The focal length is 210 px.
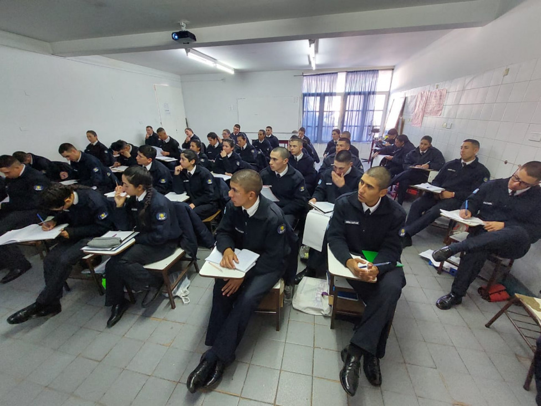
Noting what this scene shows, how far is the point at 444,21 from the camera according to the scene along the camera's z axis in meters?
2.91

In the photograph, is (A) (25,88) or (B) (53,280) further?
(A) (25,88)

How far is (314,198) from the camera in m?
2.87

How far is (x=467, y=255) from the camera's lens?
7.27 ft

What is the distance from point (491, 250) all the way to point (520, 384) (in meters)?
1.10

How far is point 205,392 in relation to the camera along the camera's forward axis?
1551 millimetres

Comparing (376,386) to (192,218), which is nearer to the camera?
(376,386)

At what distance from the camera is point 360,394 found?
4.99 feet

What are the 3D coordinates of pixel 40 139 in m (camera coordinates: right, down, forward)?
(-4.85, -1.34, 4.53)

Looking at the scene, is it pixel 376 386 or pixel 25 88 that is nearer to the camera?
pixel 376 386

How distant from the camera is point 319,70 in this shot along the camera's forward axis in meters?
7.77

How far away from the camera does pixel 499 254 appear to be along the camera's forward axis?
2189 mm

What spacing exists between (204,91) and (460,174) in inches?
352

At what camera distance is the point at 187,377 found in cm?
164

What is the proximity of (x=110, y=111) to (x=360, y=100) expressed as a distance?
26.4 feet

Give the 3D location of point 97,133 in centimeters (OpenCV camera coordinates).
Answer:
(-465, -186, 577)

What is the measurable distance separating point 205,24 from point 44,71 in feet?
12.7

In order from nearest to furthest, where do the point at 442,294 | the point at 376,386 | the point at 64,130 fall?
the point at 376,386 → the point at 442,294 → the point at 64,130

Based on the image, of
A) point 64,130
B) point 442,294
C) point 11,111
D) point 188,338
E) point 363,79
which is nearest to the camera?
point 188,338

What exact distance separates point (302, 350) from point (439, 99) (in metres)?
5.24

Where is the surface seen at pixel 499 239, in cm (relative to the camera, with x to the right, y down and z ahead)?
(223, 35, 209)

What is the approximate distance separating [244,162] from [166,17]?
254cm

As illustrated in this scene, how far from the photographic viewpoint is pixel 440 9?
9.48 feet
